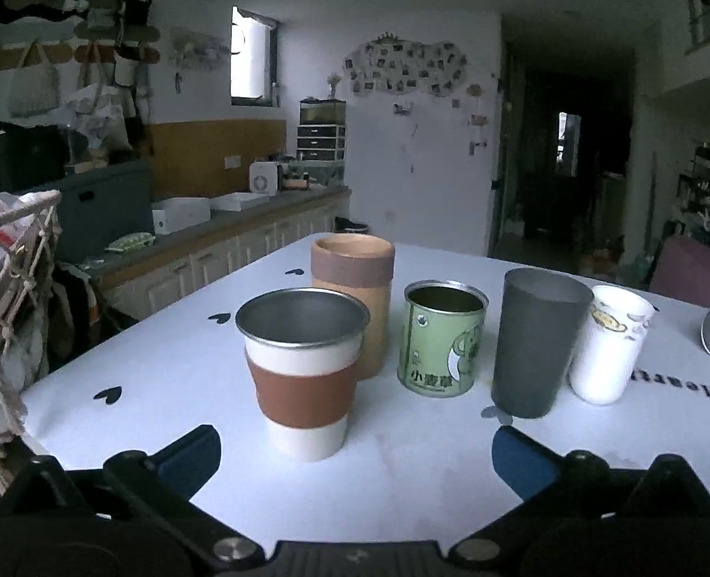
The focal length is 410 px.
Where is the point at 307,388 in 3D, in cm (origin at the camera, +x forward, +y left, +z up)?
(23.9, 2.9, -5.9)

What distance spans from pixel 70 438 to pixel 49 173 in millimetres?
1395

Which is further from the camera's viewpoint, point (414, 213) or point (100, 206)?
point (414, 213)

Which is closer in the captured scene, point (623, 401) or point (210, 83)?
point (623, 401)

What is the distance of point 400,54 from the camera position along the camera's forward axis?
8.825 ft

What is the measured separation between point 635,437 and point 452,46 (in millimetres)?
2954

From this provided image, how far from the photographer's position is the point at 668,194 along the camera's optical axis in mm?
2044

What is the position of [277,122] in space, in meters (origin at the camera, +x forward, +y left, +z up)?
(3.097, 0.618, 1.344)

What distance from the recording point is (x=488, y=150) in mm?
2693

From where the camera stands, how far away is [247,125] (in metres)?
2.78

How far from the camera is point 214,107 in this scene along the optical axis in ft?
8.01

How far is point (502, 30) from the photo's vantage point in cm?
238.8

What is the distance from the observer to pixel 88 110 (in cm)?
149.1

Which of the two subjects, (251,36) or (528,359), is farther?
(251,36)

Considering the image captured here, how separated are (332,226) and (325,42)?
1.51 m

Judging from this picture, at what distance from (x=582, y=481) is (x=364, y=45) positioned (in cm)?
330.1

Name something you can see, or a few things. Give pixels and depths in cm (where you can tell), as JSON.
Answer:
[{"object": "white mug", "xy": [610, 349], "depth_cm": 30.3}, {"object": "tan cylinder cup", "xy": [376, 321]}, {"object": "green tin", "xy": [442, 338], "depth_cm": 32.8}, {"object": "brown sleeve", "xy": [306, 402], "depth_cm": 24.4}, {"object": "grey tumbler", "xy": [536, 342], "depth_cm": 29.0}]

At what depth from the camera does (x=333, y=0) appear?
2.37m
